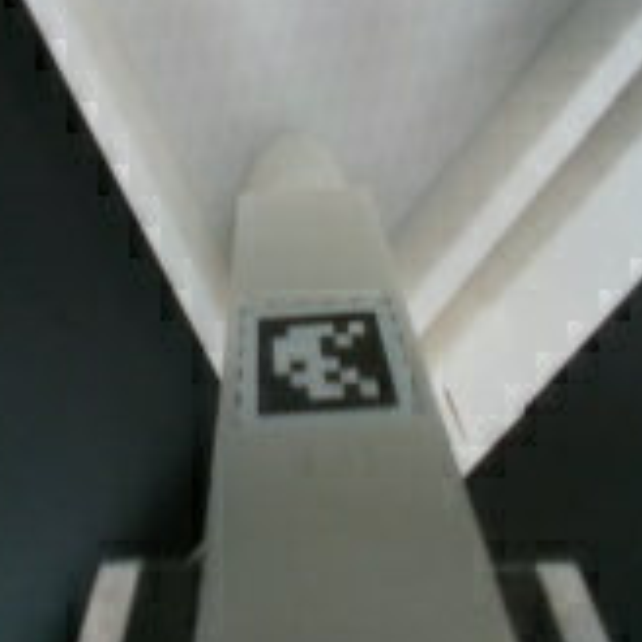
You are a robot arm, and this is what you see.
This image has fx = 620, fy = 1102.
Between the surface at (632, 463) and the surface at (510, 21), what's the distance, in cm? Digits only. Answer: 9.7
Is the surface at (37, 636) farther from the camera than the surface at (467, 366), or is it the other way around? Answer: surface at (37, 636)
hey which is further back, the surface at (632, 463) or the surface at (127, 25) Answer: surface at (632, 463)
How far apart, point to point, are the surface at (127, 25) and the surface at (37, 636), in cm? Digits only. Answer: 11.6
Quick one: the surface at (483, 99) nearer the lens than the surface at (573, 487)? Yes or no? Answer: Yes
What is the depth value of the surface at (510, 21), in cm? Digits only. Answer: 17.4
